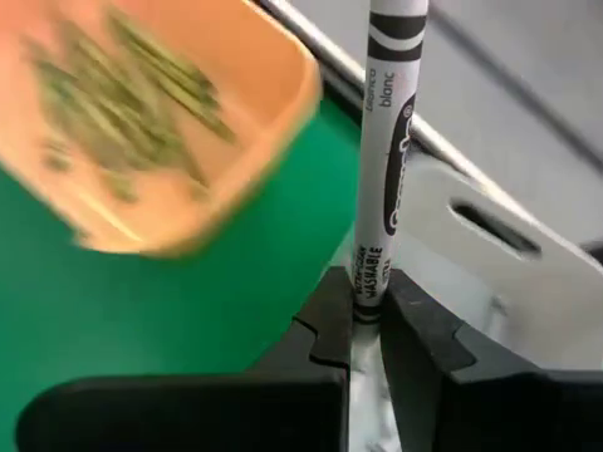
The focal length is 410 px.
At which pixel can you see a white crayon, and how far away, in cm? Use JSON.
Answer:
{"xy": [385, 151], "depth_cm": 6.8}

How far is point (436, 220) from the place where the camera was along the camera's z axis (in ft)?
0.764

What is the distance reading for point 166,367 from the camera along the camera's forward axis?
237mm

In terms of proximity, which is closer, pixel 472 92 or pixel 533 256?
pixel 533 256

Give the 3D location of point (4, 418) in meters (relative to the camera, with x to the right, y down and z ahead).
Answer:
(-0.150, 0.098, 0.221)

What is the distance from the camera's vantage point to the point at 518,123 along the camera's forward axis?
1146 mm

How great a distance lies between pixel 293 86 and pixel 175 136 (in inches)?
3.55

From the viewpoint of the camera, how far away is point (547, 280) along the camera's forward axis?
222 mm

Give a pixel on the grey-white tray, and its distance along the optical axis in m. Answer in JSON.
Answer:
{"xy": [529, 283], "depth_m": 0.232}

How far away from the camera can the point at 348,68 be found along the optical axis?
0.308 m

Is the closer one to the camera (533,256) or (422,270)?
(533,256)

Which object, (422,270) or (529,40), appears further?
(529,40)

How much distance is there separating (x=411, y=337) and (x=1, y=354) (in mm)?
242

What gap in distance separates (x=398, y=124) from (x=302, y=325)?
0.039 metres

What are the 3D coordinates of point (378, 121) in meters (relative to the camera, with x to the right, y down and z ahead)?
(0.013, -0.017, 0.066)

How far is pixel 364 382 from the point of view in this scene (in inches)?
9.37

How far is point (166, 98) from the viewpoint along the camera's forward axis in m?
0.282

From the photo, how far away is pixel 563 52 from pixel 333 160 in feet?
4.521

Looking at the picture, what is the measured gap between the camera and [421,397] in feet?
0.233
